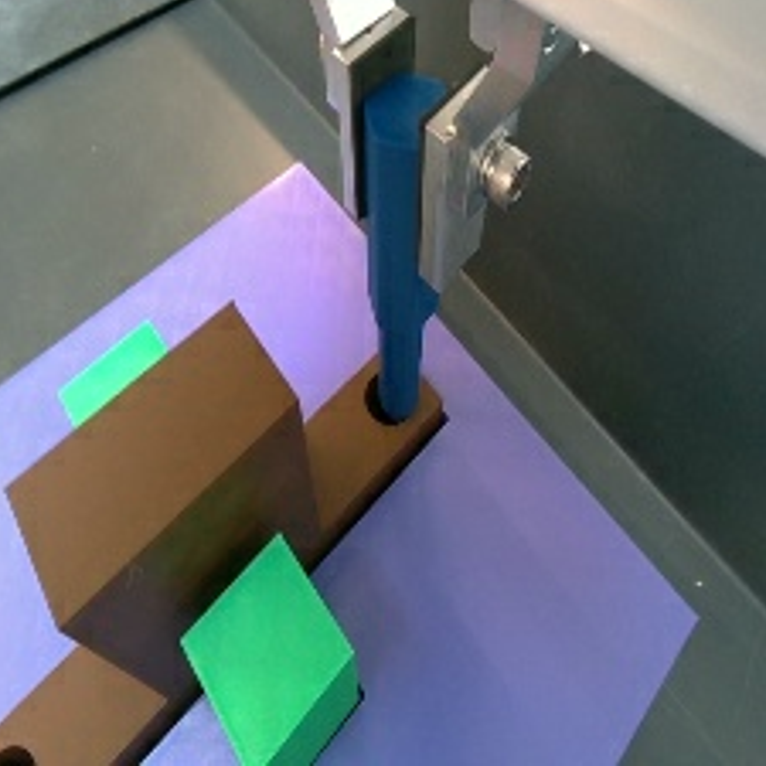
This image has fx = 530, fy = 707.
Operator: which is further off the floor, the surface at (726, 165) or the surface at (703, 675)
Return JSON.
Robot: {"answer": "surface at (726, 165)"}
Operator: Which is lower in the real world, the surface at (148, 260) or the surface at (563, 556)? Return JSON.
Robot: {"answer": "surface at (148, 260)"}
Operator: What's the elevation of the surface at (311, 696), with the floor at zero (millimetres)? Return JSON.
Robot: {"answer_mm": 108}
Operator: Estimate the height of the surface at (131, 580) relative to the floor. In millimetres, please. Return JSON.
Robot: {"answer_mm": 127}
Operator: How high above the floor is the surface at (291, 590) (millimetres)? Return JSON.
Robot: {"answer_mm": 109}
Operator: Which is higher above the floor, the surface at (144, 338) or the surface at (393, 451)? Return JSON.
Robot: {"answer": "surface at (144, 338)"}
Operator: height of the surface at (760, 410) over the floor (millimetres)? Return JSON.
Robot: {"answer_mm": 55}
